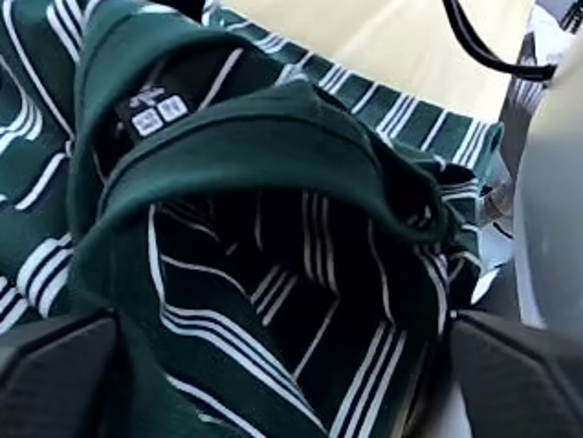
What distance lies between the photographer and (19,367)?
6.5 cm

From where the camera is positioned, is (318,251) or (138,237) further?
(318,251)

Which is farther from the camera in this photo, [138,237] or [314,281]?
[314,281]

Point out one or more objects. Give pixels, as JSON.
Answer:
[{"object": "collar label", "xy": [151, 118]}]

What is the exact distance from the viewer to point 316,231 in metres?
0.16

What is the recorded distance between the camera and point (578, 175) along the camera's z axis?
102 mm

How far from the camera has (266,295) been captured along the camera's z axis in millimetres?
155

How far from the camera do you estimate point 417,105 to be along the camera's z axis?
1.012 ft

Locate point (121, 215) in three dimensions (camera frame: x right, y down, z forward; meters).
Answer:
(-0.031, -0.001, 0.101)

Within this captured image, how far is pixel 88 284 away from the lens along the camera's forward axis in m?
0.10

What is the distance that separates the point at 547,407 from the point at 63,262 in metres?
0.10

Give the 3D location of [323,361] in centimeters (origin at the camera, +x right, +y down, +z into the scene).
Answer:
(0.9, 3.9, 14.8)

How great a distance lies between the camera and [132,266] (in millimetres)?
108

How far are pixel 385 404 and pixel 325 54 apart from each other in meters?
0.23

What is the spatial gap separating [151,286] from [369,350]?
0.227ft

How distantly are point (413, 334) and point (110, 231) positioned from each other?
3.69 inches

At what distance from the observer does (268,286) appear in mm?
158
